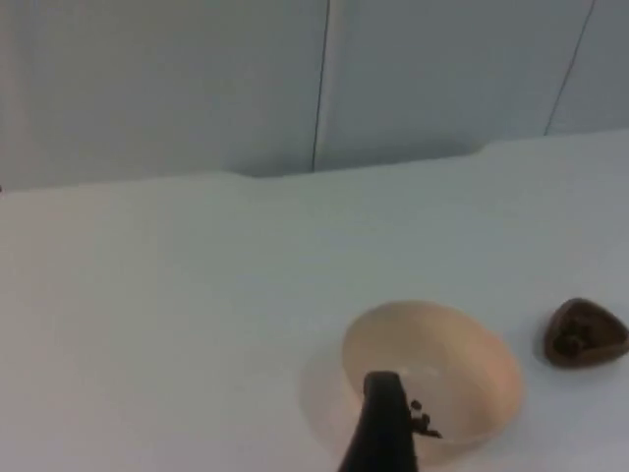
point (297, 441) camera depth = 0.49 meters.
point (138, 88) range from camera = 0.69 meters.
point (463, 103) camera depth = 0.88 meters.
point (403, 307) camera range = 0.53 meters.
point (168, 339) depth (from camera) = 0.56 meters.
